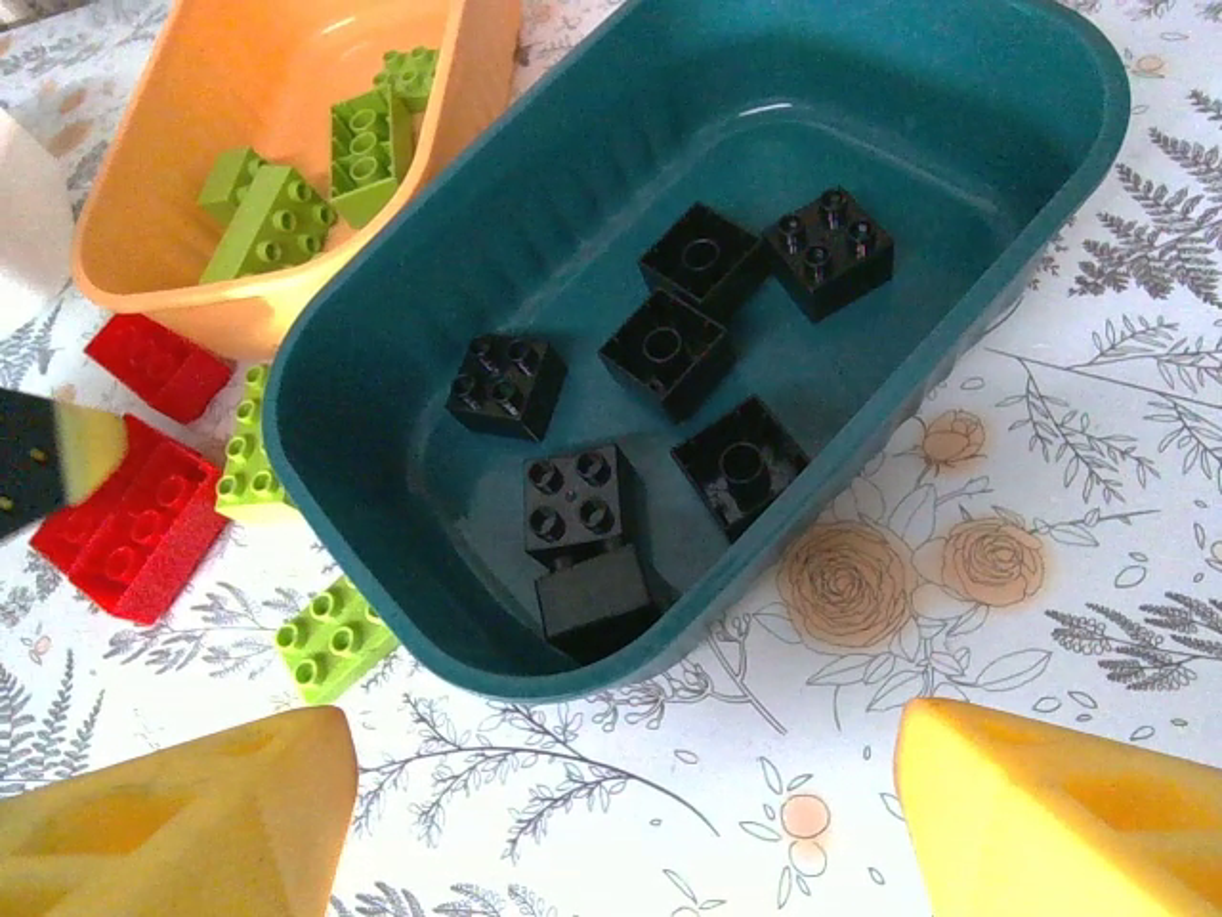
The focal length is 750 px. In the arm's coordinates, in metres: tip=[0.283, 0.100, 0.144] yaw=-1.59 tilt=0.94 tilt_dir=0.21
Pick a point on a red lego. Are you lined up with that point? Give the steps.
Red lego: pixel (176, 377)
Spot straight below the gripper: (765, 790)
Gap right in the image ≈ -0.224 m
Gap up in the image ≈ 0.163 m
Image right, in the arm's axes = (cos(yaw), sin(yaw)) = (cos(-1.59), sin(-1.59)) = (-0.019, -1.000)
Image up, in the arm's axes = (-sin(yaw), cos(yaw)) = (1.000, -0.019)
Move = gap right × image right + gap up × image up = -0.224 × (-0.019, -1.000) + 0.163 × (1.000, -0.019) = (0.167, 0.221) m
New position = tip + move = (0.283, 0.100) + (0.167, 0.221) = (0.450, 0.321) m
Length of the move = √(0.167² + 0.221²) = 0.277 m
Lined up (within 0.02 m)? 0.277 ≥ 0.02, so no
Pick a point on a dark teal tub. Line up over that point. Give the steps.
Dark teal tub: pixel (969, 119)
Spot straight below the gripper: (765, 790)
Gap right in the image ≈ 0.091 m
Gap up in the image ≈ 0.198 m
Image right, in the arm's axes = (cos(yaw), sin(yaw)) = (cos(-1.59), sin(-1.59)) = (-0.019, -1.000)
Image up, in the arm's axes = (-sin(yaw), cos(yaw)) = (1.000, -0.019)
Move = gap right × image right + gap up × image up = 0.091 × (-0.019, -1.000) + 0.198 × (1.000, -0.019) = (0.196, -0.095) m
New position = tip + move = (0.283, 0.100) + (0.196, -0.095) = (0.479, 0.005) m
Length of the move = √(0.196² + (-0.095)²) = 0.218 m
Already lined up (within 0.02 m)? 0.218 ≥ 0.02, so no
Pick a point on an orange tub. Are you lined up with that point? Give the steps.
Orange tub: pixel (243, 71)
Spot straight below the gripper: (765, 790)
Gap right in the image ≈ -0.227 m
Gap up in the image ≈ 0.342 m
Image right, in the arm's axes = (cos(yaw), sin(yaw)) = (cos(-1.59), sin(-1.59)) = (-0.019, -1.000)
Image up, in the arm's axes = (-sin(yaw), cos(yaw)) = (1.000, -0.019)
Move = gap right × image right + gap up × image up = -0.227 × (-0.019, -1.000) + 0.342 × (1.000, -0.019) = (0.346, 0.221) m
New position = tip + move = (0.283, 0.100) + (0.346, 0.221) = (0.629, 0.321) m
Length of the move = √(0.346² + 0.221²) = 0.411 m
Lined up (within 0.02 m)? 0.411 ≥ 0.02, so no
